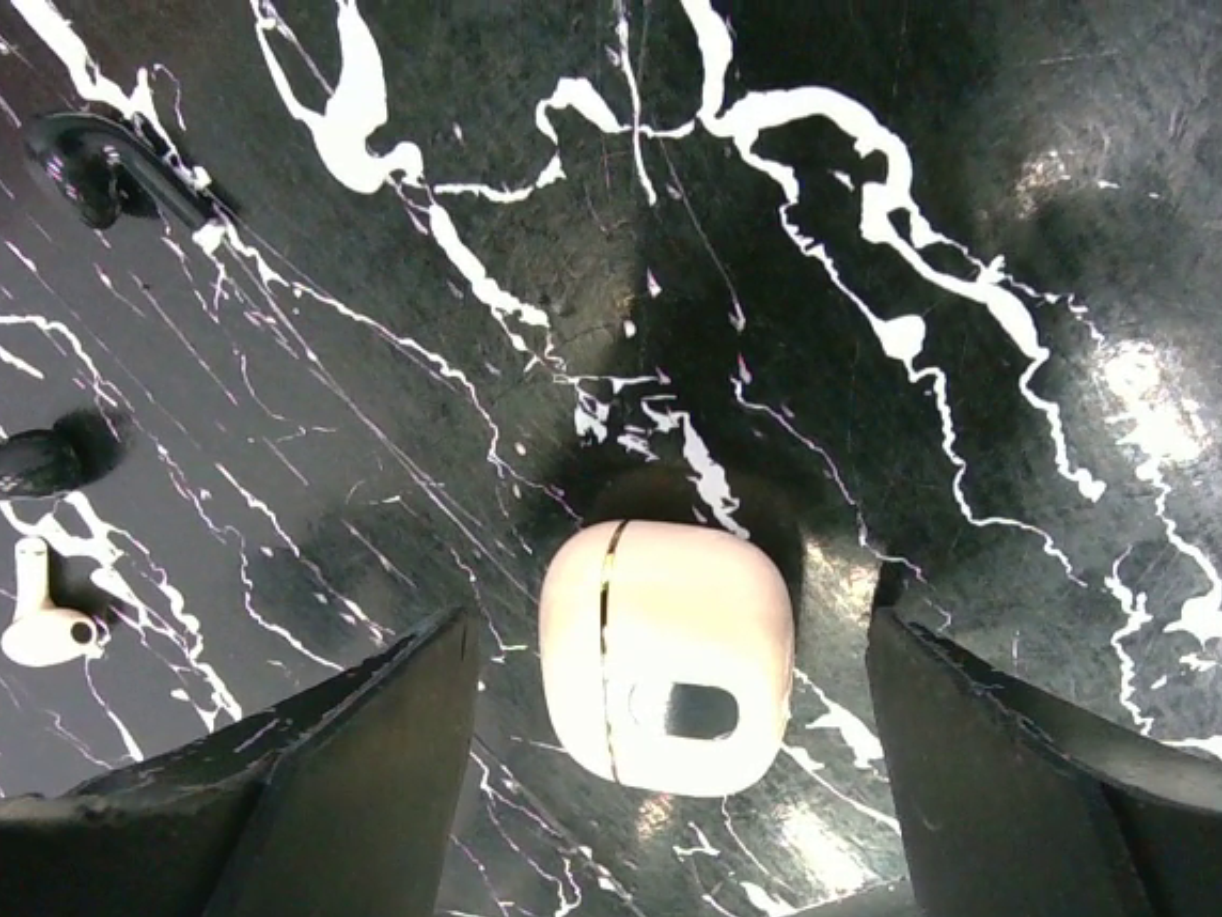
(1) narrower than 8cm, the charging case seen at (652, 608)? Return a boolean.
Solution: True
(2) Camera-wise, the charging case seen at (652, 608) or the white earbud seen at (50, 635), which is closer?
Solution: It looks like the charging case is nearer.
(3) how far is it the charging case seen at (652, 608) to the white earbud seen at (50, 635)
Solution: Best guess: 15.9cm.
